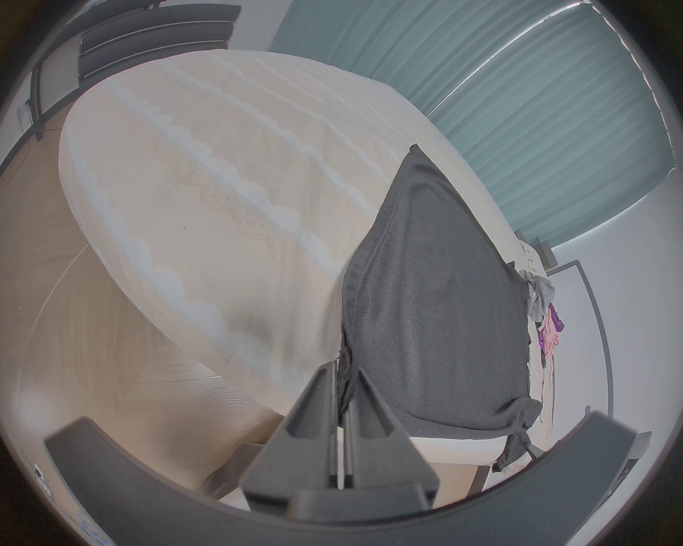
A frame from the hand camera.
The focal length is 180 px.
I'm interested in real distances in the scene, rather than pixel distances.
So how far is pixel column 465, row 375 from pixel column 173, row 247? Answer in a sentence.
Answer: The distance of pixel column 465, row 375 from pixel column 173, row 247 is about 0.267 m.
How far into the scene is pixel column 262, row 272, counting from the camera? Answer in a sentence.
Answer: From the lens, pixel column 262, row 272 is about 0.100 m away.
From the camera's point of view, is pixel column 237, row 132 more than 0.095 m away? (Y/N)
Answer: Y
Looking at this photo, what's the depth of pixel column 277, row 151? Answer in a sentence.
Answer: The depth of pixel column 277, row 151 is 0.133 m.
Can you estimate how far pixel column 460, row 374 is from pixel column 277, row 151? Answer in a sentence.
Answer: Measured point to point, pixel column 277, row 151 and pixel column 460, row 374 are 0.272 m apart.
